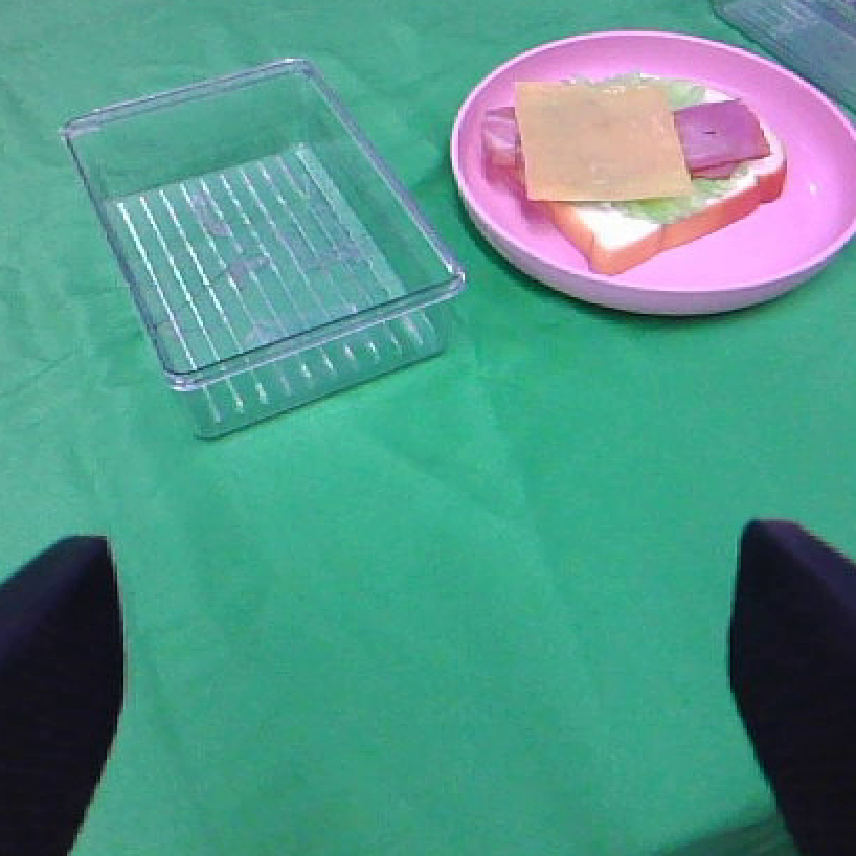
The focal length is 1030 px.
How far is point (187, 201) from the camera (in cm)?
55.0
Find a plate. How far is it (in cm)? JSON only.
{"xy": [767, 254], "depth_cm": 51.4}
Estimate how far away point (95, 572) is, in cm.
11.0
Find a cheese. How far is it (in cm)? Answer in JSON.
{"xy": [599, 143], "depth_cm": 52.7}
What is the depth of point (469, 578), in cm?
40.0
